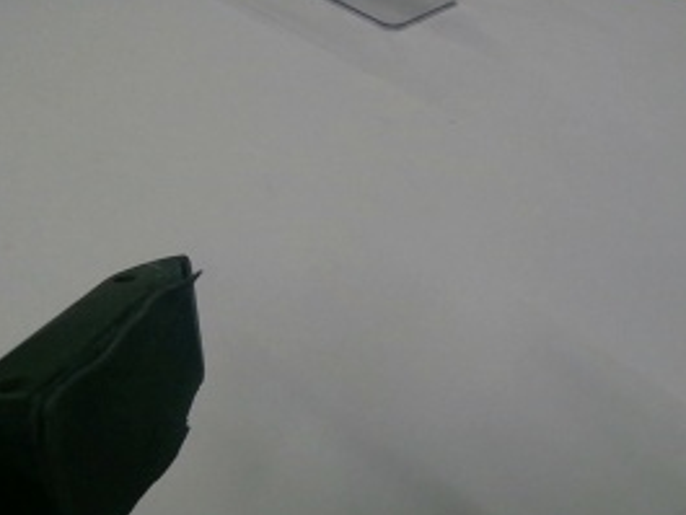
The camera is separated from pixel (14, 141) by 0.21 meters.
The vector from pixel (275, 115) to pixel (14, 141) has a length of 0.09 meters.
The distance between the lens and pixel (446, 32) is 0.28 meters.
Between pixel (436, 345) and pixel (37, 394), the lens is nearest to pixel (37, 394).
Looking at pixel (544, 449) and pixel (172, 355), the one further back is pixel (544, 449).
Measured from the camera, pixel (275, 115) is 0.23 meters away.
